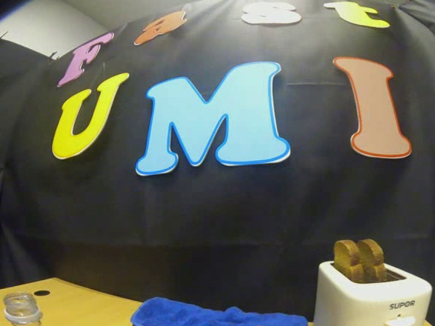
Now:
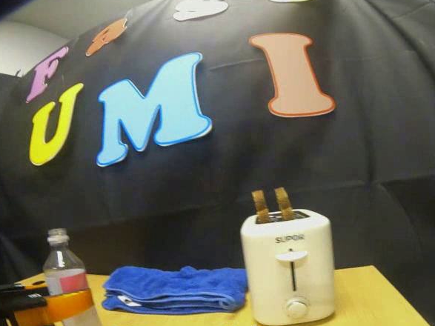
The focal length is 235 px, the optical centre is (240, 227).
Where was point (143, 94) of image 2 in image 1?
[205, 98]
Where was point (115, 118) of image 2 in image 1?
[166, 121]
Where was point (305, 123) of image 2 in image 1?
[381, 164]
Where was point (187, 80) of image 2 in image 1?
[262, 92]
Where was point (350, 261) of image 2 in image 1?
hidden
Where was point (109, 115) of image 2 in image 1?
[158, 115]
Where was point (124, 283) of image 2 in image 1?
[158, 320]
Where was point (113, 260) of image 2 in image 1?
[139, 285]
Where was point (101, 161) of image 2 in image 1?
[142, 168]
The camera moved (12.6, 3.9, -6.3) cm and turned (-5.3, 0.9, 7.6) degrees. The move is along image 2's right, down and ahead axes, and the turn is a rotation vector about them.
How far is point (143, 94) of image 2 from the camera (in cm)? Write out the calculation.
In image 1: (205, 98)
Lens distortion: too large to triangulate
Depth by eye ≈ 50.7 cm
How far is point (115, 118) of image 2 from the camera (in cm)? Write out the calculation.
In image 1: (166, 121)
Lens distortion: too large to triangulate
Depth by eye ≈ 53.1 cm
